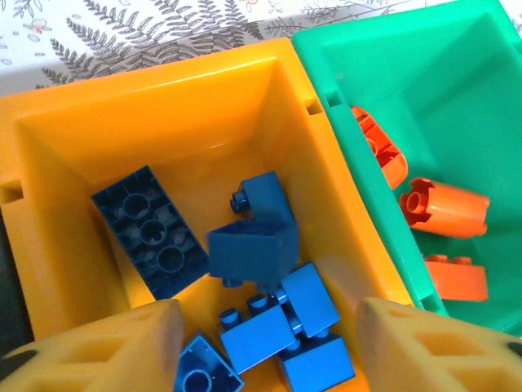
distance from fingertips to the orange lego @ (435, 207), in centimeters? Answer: About 13.5 cm
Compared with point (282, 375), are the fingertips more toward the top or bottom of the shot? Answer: Top
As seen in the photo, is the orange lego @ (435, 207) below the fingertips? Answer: No
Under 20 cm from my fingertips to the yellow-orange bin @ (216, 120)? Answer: Yes
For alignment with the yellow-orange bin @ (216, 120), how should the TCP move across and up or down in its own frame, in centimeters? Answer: Left: 2.6 cm and up: 3.6 cm
